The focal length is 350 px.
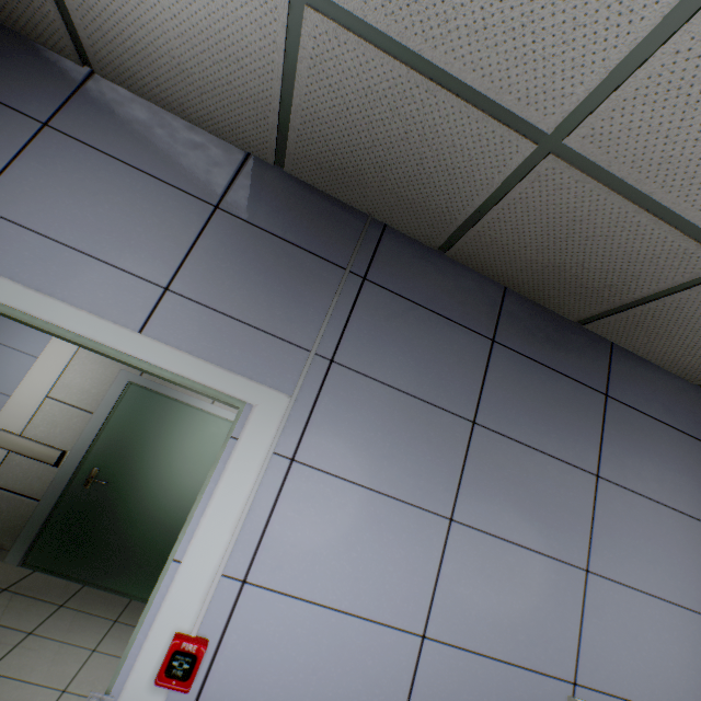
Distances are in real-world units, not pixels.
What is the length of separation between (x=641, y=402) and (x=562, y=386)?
1.96 ft

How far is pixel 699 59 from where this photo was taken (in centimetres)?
96

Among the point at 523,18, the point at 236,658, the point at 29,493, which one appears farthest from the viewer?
the point at 29,493

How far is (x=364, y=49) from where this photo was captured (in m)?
1.22

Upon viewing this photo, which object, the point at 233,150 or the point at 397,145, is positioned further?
the point at 233,150

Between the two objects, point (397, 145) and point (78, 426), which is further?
point (78, 426)

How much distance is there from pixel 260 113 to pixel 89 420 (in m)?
4.09

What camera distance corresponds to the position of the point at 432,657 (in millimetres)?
1505

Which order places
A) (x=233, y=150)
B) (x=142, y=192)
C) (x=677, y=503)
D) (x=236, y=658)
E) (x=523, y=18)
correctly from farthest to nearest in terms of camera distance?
(x=677, y=503)
(x=233, y=150)
(x=142, y=192)
(x=236, y=658)
(x=523, y=18)

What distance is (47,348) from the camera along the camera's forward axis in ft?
13.5

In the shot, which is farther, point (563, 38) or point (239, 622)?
point (239, 622)

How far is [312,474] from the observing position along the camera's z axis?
1553 millimetres

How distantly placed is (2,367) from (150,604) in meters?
4.25

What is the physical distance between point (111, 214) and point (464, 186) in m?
1.60

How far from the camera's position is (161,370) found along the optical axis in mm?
1496

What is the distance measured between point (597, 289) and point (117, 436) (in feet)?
15.8

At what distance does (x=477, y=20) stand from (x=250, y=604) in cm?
215

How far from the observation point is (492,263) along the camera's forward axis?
1.97 metres

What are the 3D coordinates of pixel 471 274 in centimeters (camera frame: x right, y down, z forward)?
(71, -45, 206)

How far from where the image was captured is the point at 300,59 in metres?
1.33

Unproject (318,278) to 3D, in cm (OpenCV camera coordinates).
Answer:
(-16, -37, 179)

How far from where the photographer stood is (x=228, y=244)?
170 centimetres

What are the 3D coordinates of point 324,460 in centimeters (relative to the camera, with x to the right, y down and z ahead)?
(-12, 50, 158)
